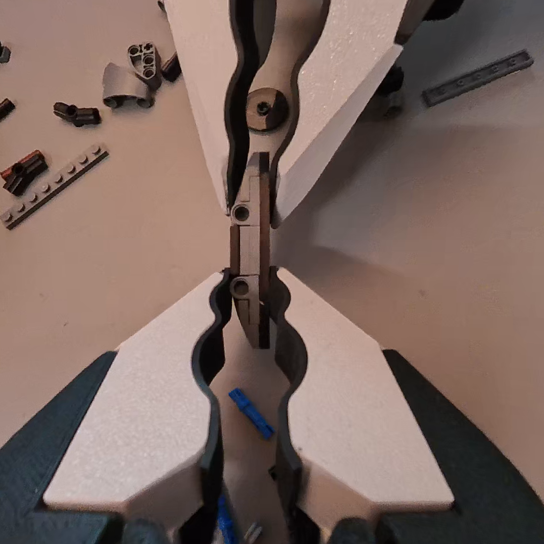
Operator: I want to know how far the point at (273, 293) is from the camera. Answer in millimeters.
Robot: 129
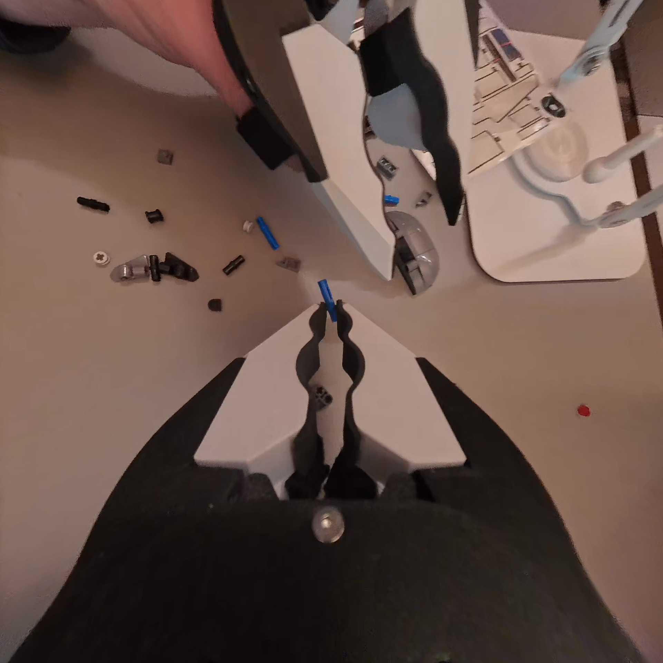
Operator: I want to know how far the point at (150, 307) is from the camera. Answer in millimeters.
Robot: 178
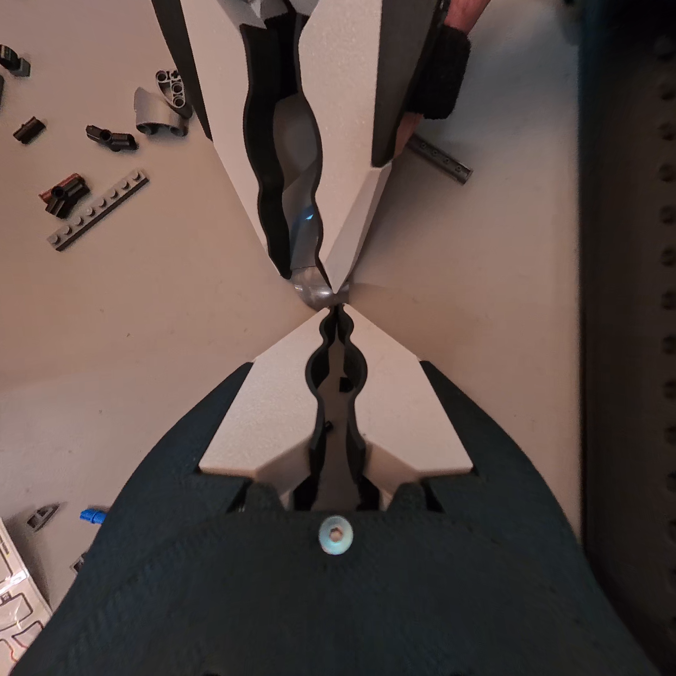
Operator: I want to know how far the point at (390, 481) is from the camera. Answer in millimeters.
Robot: 68
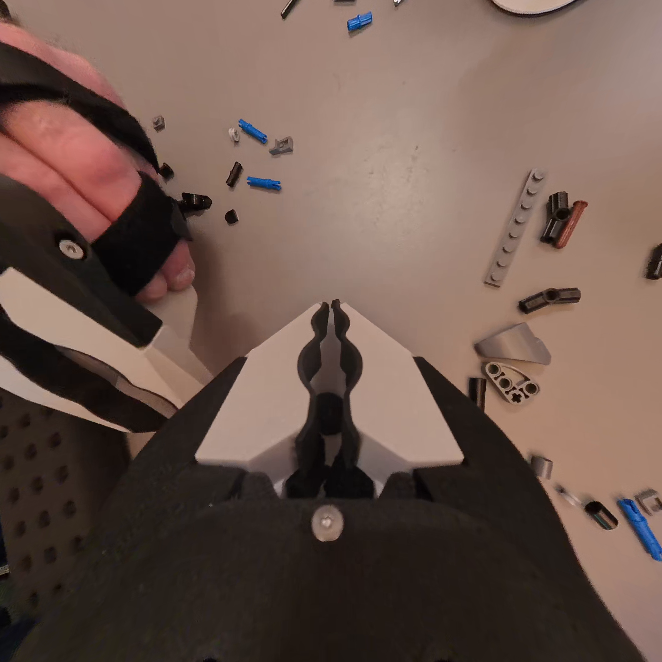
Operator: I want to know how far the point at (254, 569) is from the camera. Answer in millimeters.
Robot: 44
